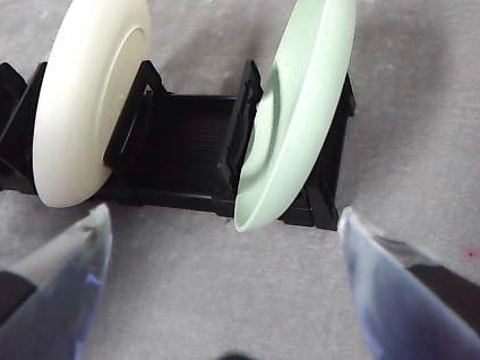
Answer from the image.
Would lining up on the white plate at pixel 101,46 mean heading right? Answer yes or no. no
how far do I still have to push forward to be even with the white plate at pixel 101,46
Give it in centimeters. 22 centimeters
